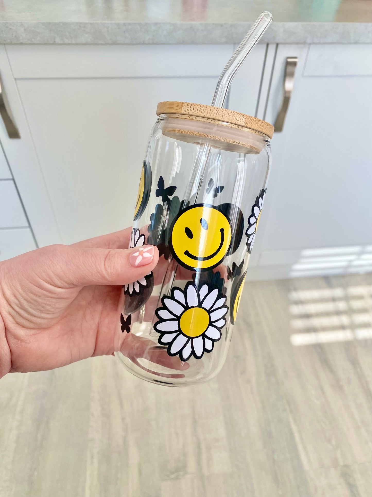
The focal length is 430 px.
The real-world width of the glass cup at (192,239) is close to 6.9 cm.
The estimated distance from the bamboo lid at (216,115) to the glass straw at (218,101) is 2.9 cm.
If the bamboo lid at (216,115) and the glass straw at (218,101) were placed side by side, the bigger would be the glass straw.
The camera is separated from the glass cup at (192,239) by 23.4 cm.
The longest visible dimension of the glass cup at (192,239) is 16.2 cm.
